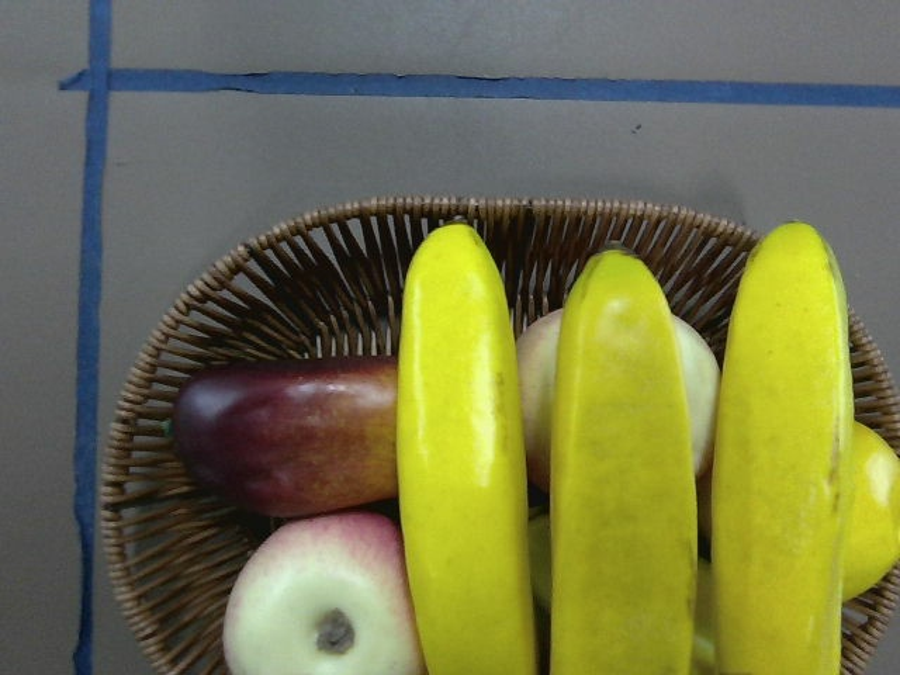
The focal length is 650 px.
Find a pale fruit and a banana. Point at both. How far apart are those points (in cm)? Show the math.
Pale fruit: pixel (319, 605), depth ≈ 21.3 cm
Banana: pixel (460, 446), depth ≈ 19.7 cm
Difference in the image plane ≈ 7.2 cm
Depth difference = 21.3 − 19.7 = 1.6 cm
Distance = √(difference in the image plane² + depth difference²) = √(7.2² + 1.6²) = 7.4 cm
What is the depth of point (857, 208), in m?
0.297
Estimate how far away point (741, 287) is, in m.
0.223
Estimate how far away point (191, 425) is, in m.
0.235
